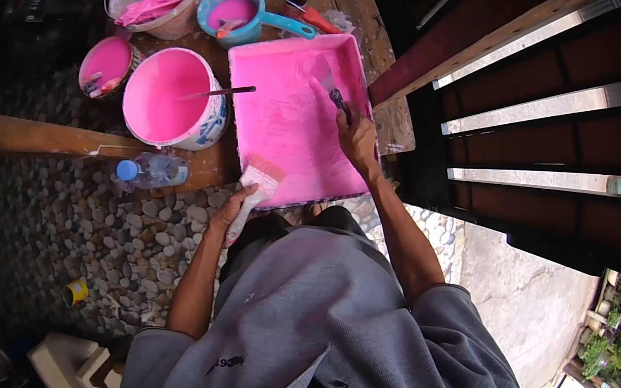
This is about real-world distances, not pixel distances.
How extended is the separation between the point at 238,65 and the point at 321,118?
21.7cm

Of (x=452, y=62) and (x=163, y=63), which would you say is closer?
(x=452, y=62)

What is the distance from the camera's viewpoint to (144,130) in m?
0.428

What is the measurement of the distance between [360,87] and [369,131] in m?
0.137

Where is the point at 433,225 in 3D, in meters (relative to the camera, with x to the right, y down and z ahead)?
(0.770, 0.199, 1.528)

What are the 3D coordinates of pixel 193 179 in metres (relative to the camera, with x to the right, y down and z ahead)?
(-0.272, -0.034, 0.580)

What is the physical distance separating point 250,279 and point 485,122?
1.883 m

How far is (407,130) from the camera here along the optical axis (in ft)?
2.049

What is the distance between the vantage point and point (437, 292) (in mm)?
311

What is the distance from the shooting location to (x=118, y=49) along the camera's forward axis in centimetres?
39.2

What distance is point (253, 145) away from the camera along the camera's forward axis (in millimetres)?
537

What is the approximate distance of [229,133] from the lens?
554 millimetres

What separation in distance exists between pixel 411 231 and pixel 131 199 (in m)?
0.633

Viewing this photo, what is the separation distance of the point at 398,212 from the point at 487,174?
1674 millimetres

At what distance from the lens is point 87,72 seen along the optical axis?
1.285 feet

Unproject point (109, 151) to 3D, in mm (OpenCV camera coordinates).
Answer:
(-374, -77, 390)

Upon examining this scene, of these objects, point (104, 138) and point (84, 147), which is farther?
point (104, 138)

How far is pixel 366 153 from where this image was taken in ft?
1.469

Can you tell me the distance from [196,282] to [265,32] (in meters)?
0.571

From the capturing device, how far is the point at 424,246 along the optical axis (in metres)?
0.386

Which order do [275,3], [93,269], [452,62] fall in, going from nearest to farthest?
[452,62], [275,3], [93,269]

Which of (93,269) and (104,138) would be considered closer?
(104,138)

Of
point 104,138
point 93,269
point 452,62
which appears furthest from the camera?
point 93,269
